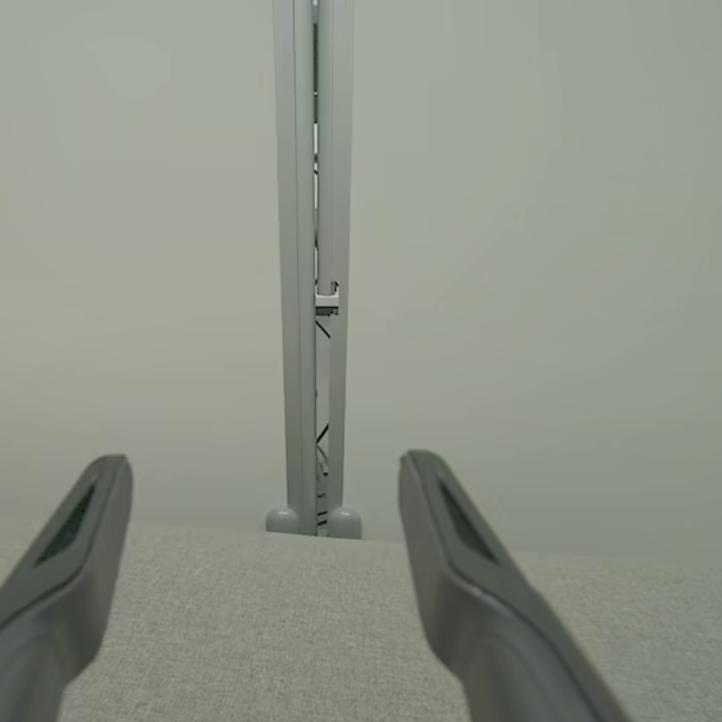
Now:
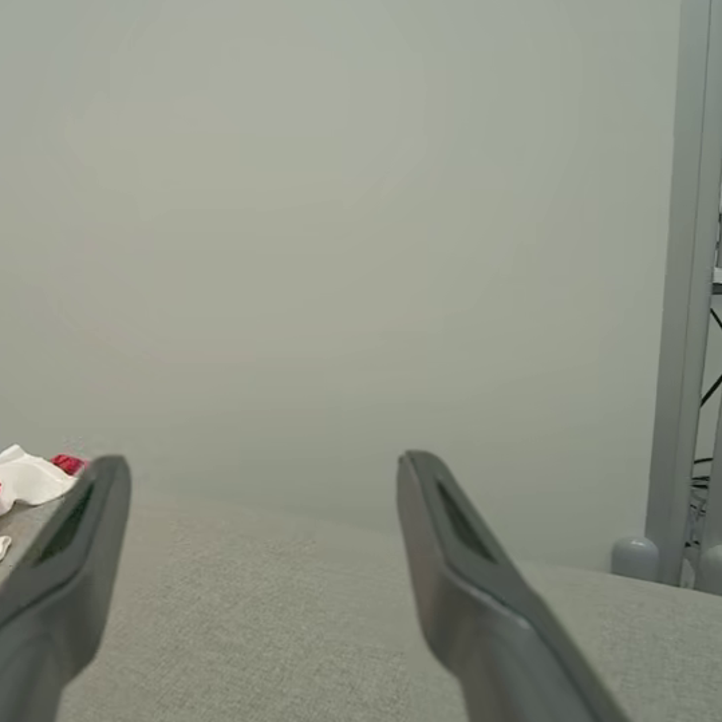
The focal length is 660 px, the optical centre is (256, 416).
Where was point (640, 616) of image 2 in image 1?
[237, 549]
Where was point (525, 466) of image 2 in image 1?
[195, 456]
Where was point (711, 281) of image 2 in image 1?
[313, 300]
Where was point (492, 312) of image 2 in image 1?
[158, 326]
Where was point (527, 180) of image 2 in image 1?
[176, 217]
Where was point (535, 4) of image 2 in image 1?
[171, 75]
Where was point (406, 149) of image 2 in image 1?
[76, 182]
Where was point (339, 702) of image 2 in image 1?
out of view
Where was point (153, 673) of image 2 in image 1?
out of view
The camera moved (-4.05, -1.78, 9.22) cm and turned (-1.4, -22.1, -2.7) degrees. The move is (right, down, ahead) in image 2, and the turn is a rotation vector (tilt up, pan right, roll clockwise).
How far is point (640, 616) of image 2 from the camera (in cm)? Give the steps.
Same point in image 1: (237, 549)
Lens distortion: small
With the camera's turn undone = (237, 549) rotated by (1.4, 22.1, 2.7) degrees = (495, 545)
Shift in x = 495 - 640 = -145 px
Pixels from centre = 495 - 256 = 239 px
Depth = (focal length * move right - pixels from centre * move ahead) / shift = (660 * (-4.05) - 239 * 9.22) / (-145) = (-2673 - 2203.58) / (-145) = -4876.58 / (-145) = 33.6 cm
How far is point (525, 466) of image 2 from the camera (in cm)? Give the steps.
Same point in image 1: (195, 456)
Lens distortion: small
With the camera's turn undone = (195, 456) rotated by (1.4, 22.1, 2.7) degrees = (454, 444)
Shift in x = 454 - 525 = -71 px
Pixels from centre = 454 - 256 = 198 px
Depth = (focal length * move right - pixels from centre * move ahead) / shift = (660 * (-4.05) - 198 * 9.22) / (-71) = (-2673 - 1825.56) / (-71) = -4498.56 / (-71) = 63.4 cm
